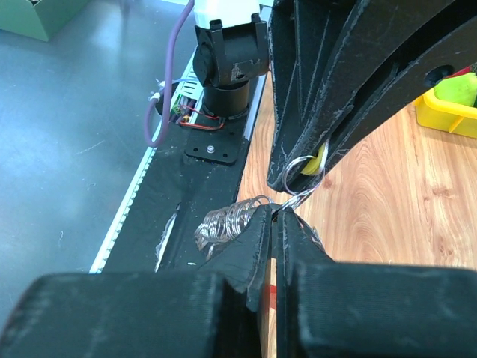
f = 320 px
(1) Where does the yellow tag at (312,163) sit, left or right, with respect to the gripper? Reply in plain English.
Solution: right
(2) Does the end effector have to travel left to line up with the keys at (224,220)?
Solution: yep
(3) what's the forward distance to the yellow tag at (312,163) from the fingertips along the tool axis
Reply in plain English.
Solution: Something like 0.5 centimetres.
